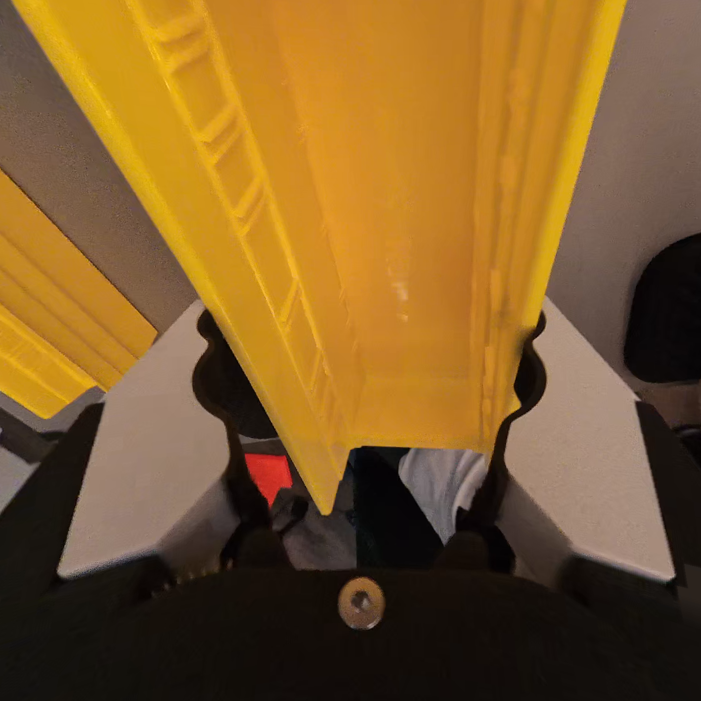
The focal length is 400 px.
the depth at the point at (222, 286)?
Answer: 12.1 centimeters.
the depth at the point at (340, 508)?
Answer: 252.7 centimeters.
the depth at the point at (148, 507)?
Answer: 6.9 centimeters.
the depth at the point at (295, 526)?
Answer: 251.0 centimeters.
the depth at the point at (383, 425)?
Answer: 28.4 centimeters.
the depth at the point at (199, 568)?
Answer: 7.3 centimeters.
